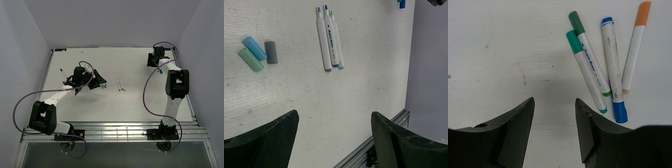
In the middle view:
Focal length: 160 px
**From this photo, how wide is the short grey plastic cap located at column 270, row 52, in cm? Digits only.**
1.3

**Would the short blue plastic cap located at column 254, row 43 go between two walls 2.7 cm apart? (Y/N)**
Y

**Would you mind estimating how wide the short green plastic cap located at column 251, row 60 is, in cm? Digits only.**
1.4

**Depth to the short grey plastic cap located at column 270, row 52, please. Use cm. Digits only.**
21.4

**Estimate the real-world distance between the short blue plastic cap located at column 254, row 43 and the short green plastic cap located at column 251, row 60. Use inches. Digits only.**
0.8

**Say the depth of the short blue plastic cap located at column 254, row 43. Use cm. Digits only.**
19.4

